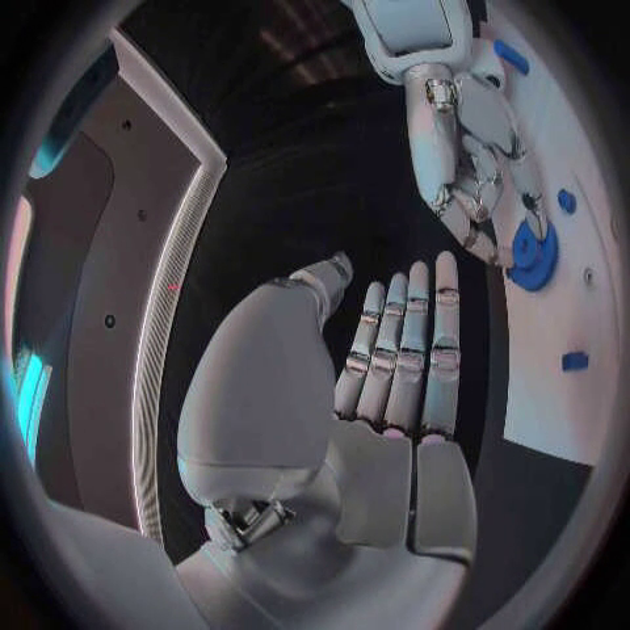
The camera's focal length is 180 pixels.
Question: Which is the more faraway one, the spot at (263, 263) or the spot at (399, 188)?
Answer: the spot at (263, 263)

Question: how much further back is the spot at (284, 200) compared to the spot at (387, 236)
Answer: 288 mm

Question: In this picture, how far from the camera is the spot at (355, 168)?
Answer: 731 mm

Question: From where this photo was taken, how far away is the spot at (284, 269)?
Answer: 774 mm

